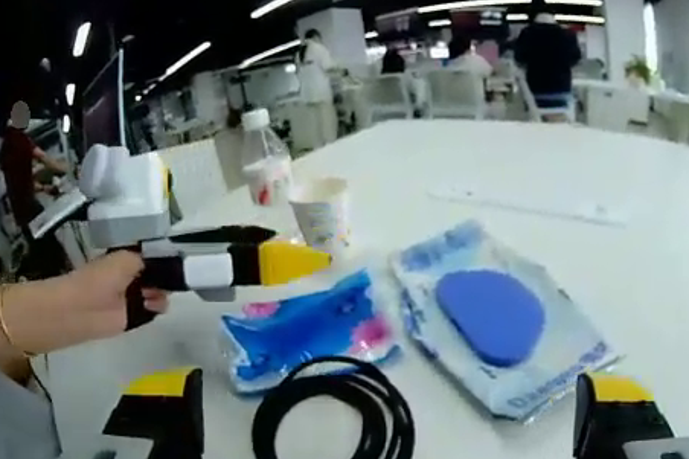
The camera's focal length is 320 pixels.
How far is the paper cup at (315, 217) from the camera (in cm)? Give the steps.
Physical size ≈ 5.5 cm
Opposite edges: (296, 219), (348, 215)
Apparent size = √((348 - 296)² + (219 - 215)²) = 52 px
Distance = focal length × physical size / apparent size = 320 × 5.5 / 52 = 33.8 cm
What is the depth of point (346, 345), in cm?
23.9
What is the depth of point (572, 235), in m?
0.33
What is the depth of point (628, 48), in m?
3.34
